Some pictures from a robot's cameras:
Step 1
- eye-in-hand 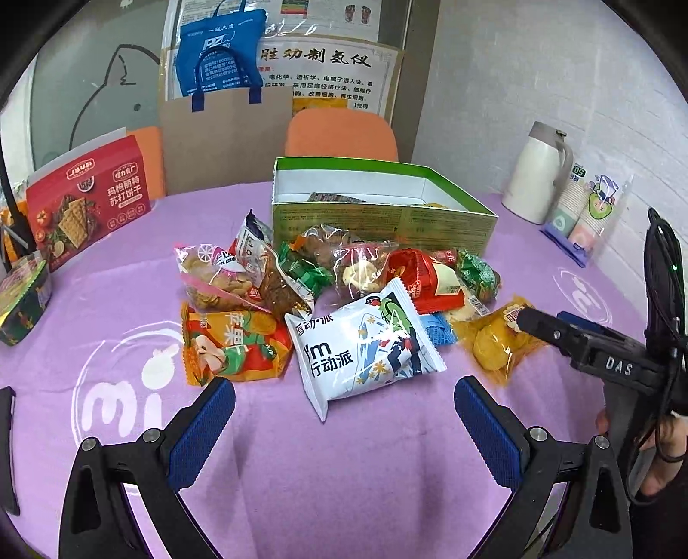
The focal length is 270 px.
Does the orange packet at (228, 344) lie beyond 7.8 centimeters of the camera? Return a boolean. True
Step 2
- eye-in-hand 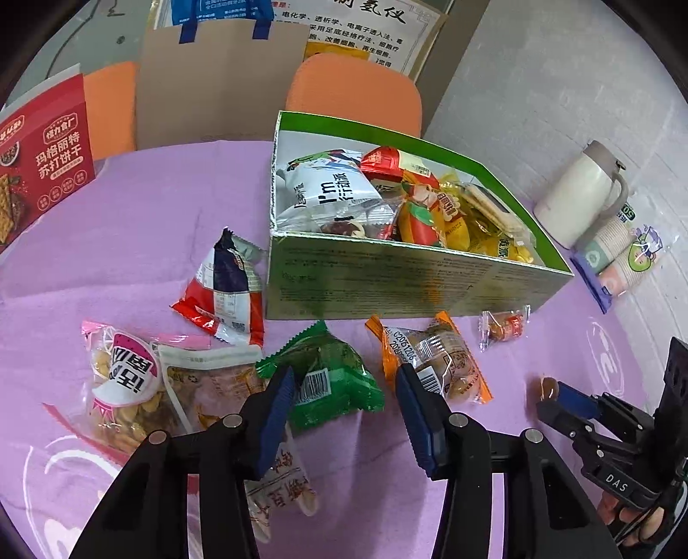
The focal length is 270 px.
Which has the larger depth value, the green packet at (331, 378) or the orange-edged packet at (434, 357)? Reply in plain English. The orange-edged packet, I'd say.
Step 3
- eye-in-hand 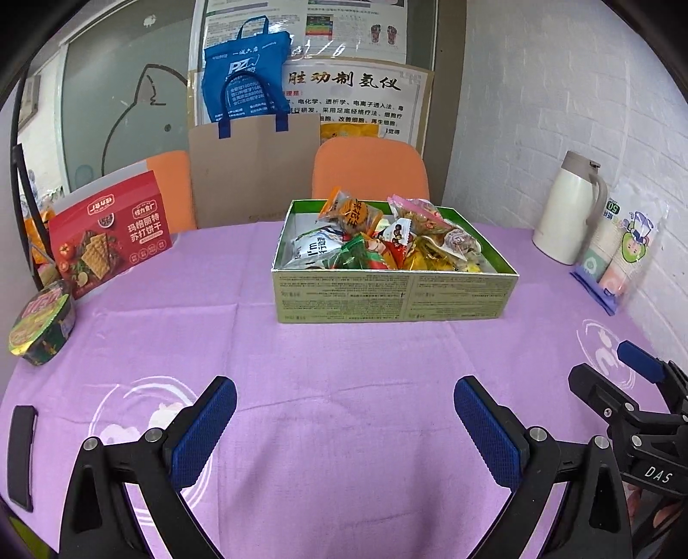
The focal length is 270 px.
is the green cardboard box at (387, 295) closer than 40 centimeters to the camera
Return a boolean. True
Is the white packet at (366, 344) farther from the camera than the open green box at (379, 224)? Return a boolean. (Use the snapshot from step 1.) False
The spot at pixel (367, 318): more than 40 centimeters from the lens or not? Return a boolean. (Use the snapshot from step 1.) False
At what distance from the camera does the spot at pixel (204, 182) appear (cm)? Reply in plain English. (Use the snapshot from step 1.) Around 69.1 centimeters.
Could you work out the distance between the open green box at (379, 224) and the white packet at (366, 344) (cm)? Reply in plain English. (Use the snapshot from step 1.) Close to 15.4 centimeters.
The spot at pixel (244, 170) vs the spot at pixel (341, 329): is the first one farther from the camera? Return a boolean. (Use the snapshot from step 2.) True
